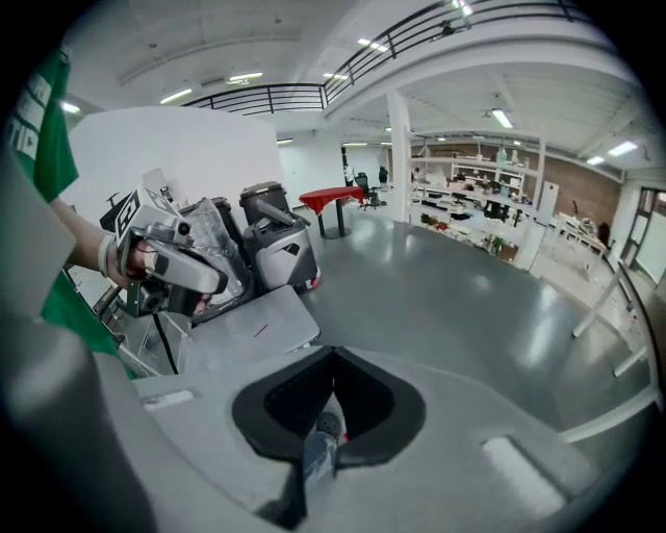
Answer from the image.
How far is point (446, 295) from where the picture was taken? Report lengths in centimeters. 124.4 centimeters.
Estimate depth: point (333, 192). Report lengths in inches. Its depth is about 85.0 inches.
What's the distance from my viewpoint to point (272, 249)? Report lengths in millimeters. It's 1197 millimeters away.
